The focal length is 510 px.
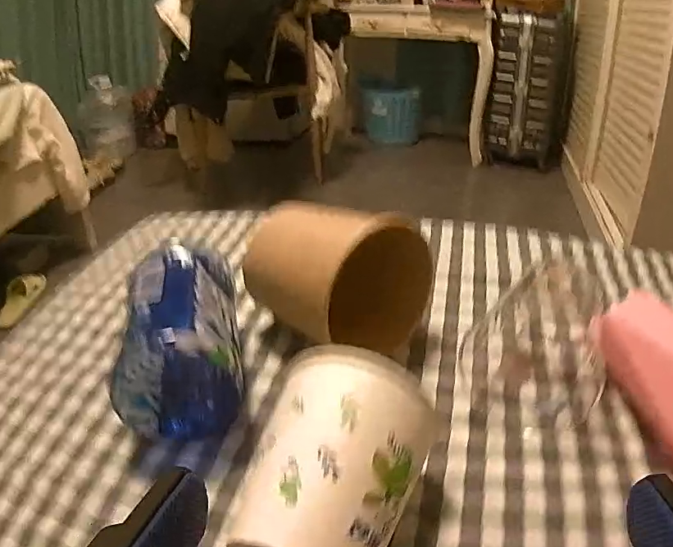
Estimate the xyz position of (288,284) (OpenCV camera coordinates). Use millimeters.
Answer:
(-26, 6, 273)

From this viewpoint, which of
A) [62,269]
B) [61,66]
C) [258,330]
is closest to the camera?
[258,330]

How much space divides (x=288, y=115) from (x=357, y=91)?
0.42 metres

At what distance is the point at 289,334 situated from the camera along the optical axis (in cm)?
32.2

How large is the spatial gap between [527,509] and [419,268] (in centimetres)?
15.5

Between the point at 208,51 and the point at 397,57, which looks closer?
the point at 208,51

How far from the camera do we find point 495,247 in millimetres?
404

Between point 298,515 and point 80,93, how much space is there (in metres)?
3.78

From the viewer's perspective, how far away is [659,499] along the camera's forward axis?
0.255 feet

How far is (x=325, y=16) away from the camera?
1.69 m

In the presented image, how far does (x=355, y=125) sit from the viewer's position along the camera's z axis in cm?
259.8

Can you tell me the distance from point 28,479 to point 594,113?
6.258 ft

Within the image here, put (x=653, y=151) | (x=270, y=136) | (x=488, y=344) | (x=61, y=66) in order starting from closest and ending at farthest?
1. (x=488, y=344)
2. (x=653, y=151)
3. (x=270, y=136)
4. (x=61, y=66)

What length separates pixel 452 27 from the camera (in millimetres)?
1913

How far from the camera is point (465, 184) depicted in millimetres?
1971

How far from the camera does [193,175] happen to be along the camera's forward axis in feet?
7.10

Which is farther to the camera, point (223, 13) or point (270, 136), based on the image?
point (270, 136)

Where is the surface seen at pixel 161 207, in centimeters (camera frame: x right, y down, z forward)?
(-68.1, -26.4, 187.4)

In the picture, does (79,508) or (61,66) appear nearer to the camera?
(79,508)

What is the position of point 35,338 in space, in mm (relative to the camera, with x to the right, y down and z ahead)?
(-231, 41, 334)

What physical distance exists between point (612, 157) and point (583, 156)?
31.5 cm

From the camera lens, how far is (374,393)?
18.1 centimetres

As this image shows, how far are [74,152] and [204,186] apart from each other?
25.57 inches
